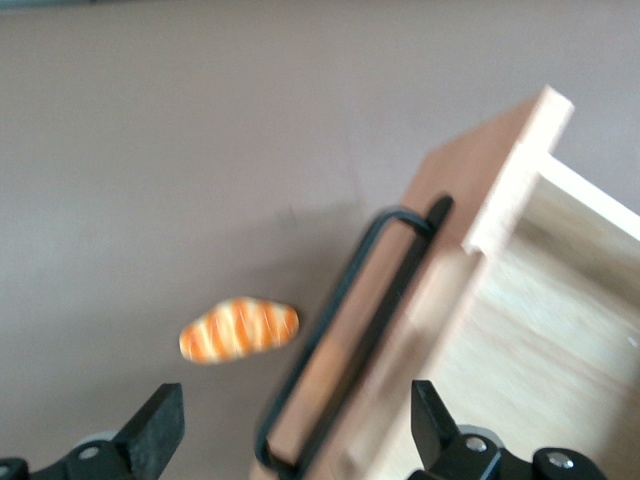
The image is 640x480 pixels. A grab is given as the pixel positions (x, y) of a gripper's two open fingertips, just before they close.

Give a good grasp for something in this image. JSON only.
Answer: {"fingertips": [[232, 292], [246, 358]]}

